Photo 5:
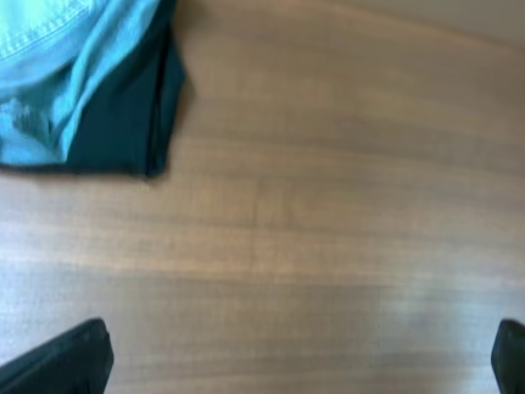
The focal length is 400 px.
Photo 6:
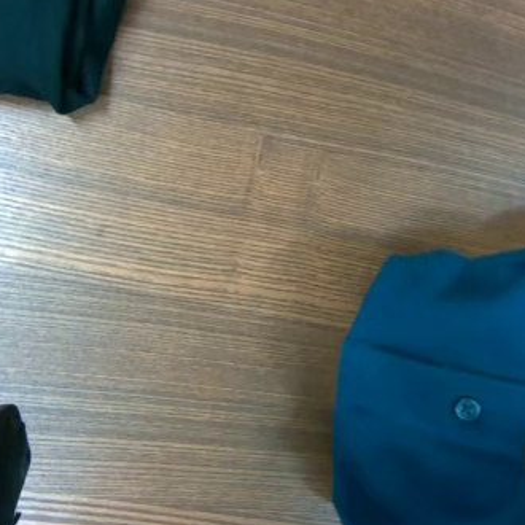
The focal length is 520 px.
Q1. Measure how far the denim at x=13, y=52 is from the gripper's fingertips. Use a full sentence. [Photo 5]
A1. The distance separating the denim at x=13, y=52 from the fingertips is 35.6 centimeters.

